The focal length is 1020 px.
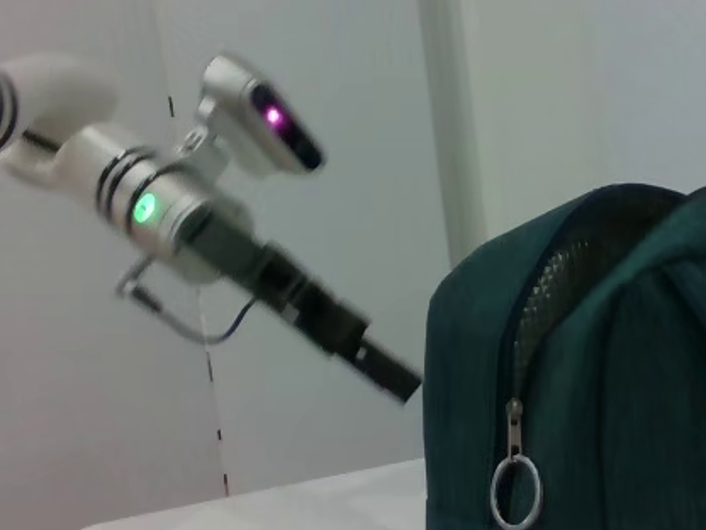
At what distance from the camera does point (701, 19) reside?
0.86 m

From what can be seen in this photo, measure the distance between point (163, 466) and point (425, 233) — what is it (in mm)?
517

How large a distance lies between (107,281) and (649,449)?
3.925 ft

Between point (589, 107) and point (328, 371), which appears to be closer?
point (589, 107)

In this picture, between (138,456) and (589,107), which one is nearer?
(589,107)

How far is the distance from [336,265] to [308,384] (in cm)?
18.8

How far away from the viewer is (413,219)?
1.45 metres

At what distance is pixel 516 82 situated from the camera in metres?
1.21

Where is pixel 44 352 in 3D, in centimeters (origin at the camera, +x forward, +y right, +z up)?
(150.4, -43.2, -12.3)

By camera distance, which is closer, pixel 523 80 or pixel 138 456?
pixel 523 80

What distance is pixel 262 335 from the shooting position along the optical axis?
1515 mm

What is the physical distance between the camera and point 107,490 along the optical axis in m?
1.54

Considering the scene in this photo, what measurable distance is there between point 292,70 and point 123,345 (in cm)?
46.2

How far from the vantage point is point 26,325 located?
1.50 m

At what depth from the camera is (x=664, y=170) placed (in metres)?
0.95

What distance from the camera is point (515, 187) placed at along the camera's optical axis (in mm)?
1264

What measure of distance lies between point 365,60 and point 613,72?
49.6 cm

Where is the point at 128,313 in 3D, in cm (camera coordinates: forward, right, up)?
(149.9, -31.8, -6.9)

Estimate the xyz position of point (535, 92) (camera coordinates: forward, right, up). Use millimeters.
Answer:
(1167, 209, 198)

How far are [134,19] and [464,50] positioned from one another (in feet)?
1.49

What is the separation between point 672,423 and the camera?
0.39m
